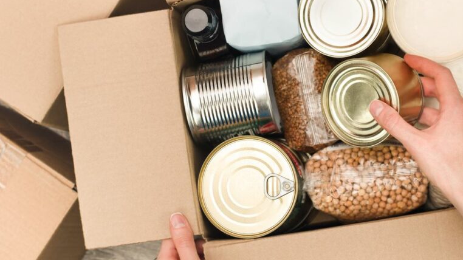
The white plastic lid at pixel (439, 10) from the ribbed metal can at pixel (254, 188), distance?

About 0.253 metres

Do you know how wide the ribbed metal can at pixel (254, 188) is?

About 0.103 metres

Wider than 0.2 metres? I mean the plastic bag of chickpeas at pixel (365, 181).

No

